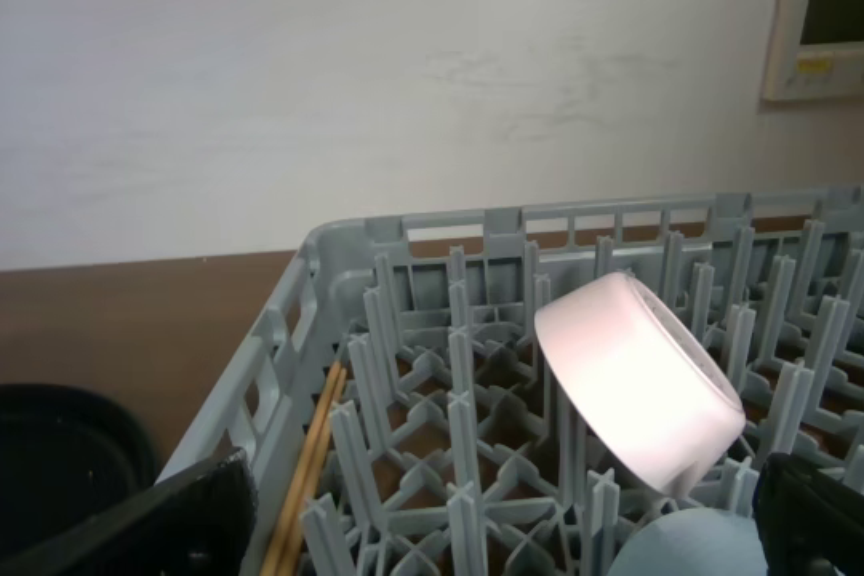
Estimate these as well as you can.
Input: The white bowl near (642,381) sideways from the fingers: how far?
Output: 2.4in right
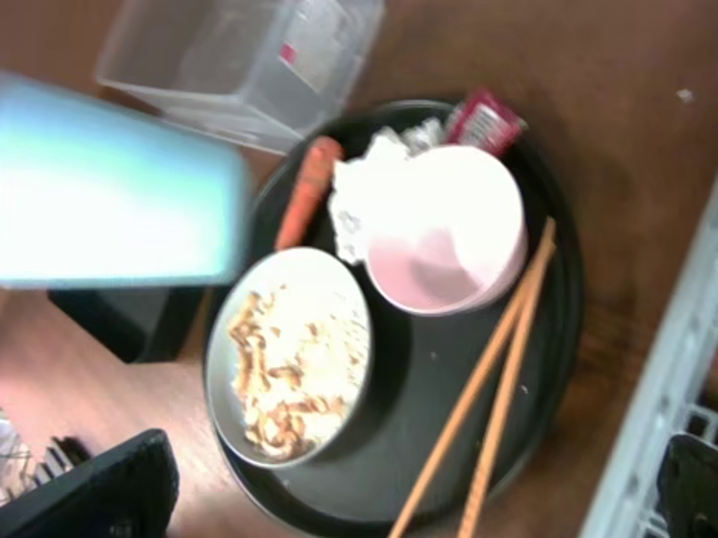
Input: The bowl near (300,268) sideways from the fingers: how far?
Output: 4.0in left
